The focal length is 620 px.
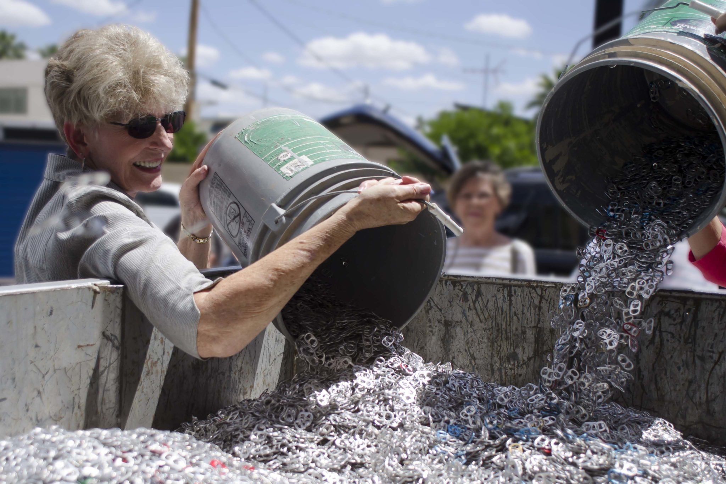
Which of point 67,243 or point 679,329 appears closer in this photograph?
point 67,243

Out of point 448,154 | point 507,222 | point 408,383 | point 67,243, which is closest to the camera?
point 67,243

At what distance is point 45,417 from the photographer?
1.60 m

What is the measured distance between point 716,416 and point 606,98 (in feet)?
4.15

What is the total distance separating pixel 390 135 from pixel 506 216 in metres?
3.14

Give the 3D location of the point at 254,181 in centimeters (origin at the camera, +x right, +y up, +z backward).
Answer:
(-36, 20, -208)

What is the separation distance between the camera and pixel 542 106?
2.28 metres

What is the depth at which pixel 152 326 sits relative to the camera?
192 cm

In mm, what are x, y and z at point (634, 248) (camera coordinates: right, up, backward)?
(960, -21, -2203)

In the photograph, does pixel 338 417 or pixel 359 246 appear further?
pixel 359 246

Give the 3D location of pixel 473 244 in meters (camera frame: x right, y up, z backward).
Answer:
(0.84, -0.02, -4.73)

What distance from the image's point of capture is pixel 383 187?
6.29 feet

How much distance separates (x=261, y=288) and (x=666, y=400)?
153cm

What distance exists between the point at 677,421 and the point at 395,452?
110 cm

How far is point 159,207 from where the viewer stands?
9.45 metres

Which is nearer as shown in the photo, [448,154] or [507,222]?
[507,222]

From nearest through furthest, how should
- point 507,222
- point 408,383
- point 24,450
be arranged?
point 24,450, point 408,383, point 507,222

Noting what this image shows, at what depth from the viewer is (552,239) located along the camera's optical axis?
22.8 feet

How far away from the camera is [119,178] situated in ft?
6.74

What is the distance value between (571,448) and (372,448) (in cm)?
59

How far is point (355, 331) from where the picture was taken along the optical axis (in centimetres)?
232

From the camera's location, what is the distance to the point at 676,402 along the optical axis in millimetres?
2229

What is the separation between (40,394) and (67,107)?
0.91m
